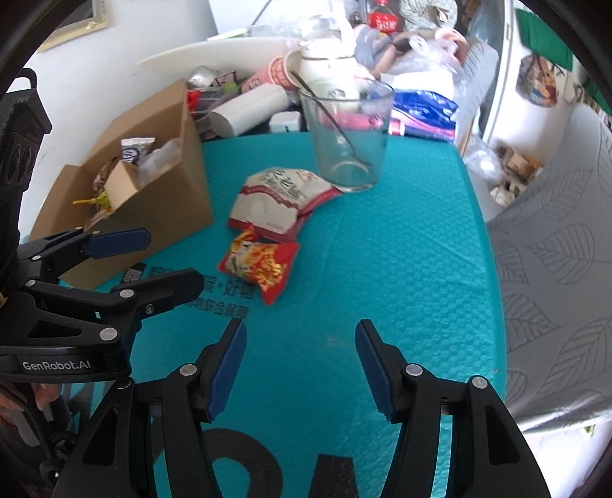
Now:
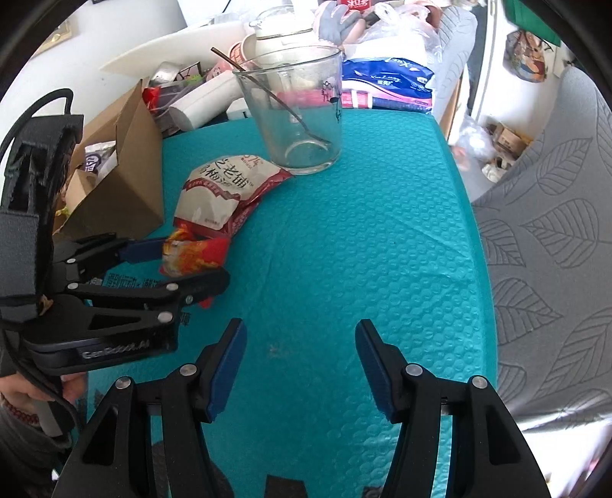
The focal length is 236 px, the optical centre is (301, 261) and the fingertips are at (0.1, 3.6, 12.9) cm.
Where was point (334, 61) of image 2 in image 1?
[390, 99]
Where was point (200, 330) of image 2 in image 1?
[259, 321]
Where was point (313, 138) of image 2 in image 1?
[356, 160]
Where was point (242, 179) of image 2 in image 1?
[296, 190]
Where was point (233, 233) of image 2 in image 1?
[294, 238]
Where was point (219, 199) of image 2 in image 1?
[282, 206]
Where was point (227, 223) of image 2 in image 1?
[291, 229]
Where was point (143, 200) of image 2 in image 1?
[199, 200]
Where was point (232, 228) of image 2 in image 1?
[293, 233]
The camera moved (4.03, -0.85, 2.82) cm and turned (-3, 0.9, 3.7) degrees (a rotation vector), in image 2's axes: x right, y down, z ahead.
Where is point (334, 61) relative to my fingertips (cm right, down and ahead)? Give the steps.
Match in image 1: (390, 99)
Lens distortion: too large to triangulate
Estimated depth ≈ 11.8 cm
Right of the camera ≈ 2.3 cm
Down from the camera ≈ -13.8 cm
From the fingertips = (right, down, depth) - fingertips = (2.3, -13.8, 11.8) - (0.1, 3.6, 12.9) = (2.2, -17.4, -1.1) cm
Would the fingertips close on that exact spot? no
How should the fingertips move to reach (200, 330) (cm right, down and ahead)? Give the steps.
Match in image 1: (259, 321)
Lens distortion: too large to triangulate
Estimated depth ≈ 15.6 cm
Right of the camera ≈ -7.4 cm
Down from the camera ≈ 5.0 cm
From the fingertips = (right, down, depth) - fingertips = (-7.4, 5.0, 15.6) - (0.1, 3.6, 12.9) = (-7.5, 1.4, 2.7) cm
Would the fingertips close on that exact spot? no
